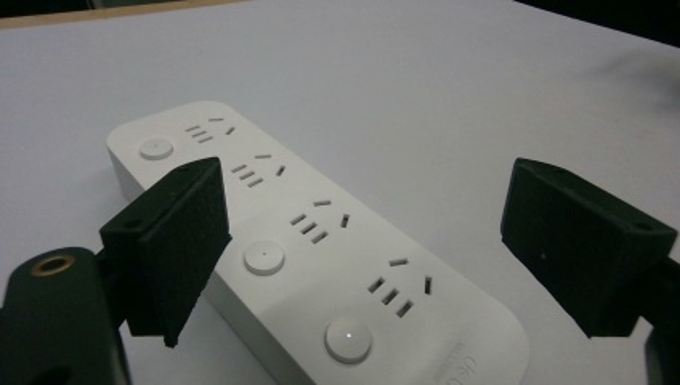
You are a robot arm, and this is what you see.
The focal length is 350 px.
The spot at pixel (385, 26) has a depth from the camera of 18 inches.
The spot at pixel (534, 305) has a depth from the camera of 6 inches.
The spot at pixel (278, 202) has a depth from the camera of 6 inches.
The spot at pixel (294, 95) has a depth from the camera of 11 inches.
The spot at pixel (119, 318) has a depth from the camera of 3 inches.
